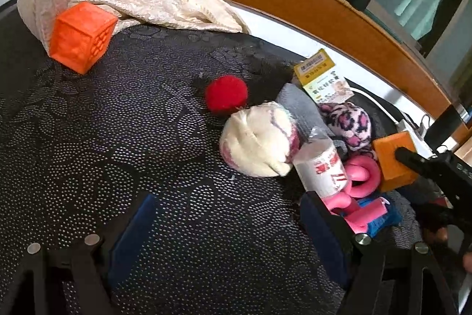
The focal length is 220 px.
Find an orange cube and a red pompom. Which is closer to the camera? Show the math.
Orange cube: at (80, 40), depth ≈ 17.0 cm
Red pompom: at (226, 94), depth ≈ 20.7 cm
Compare the depths: 17.0 < 20.7
Answer: orange cube
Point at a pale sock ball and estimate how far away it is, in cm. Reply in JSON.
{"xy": [256, 142], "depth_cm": 17.1}
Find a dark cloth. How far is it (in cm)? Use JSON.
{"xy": [42, 150], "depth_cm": 13.1}
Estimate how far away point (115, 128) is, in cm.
17.3
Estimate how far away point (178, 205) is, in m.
0.153
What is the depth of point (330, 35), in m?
0.426
